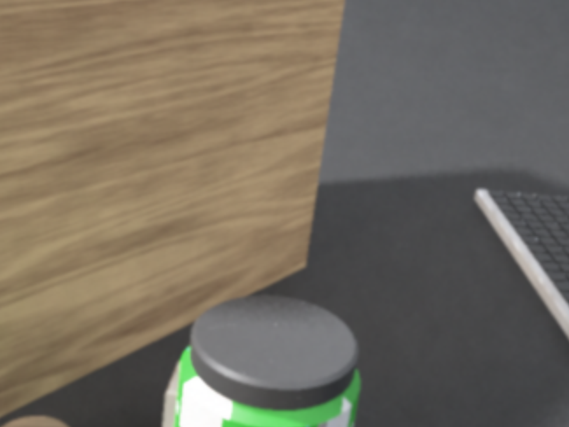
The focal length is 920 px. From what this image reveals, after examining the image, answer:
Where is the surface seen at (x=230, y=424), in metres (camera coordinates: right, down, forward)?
(-0.023, 0.092, 0.413)

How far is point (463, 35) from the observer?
1859 mm

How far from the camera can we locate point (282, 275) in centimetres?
81.6

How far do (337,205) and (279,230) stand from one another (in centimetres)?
20.2

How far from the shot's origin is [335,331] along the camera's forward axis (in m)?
0.450

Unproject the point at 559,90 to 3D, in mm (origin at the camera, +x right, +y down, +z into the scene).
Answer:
(473, -211, 1551)

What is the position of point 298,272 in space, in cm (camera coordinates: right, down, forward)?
(1.3, 5.2, 83.0)

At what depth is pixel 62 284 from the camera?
1.986 feet

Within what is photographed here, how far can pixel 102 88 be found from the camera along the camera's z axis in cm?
57.0

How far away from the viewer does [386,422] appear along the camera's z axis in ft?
2.113

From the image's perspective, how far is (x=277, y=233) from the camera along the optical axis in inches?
30.91

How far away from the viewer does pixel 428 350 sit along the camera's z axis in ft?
2.411

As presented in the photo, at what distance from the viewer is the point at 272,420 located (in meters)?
0.411
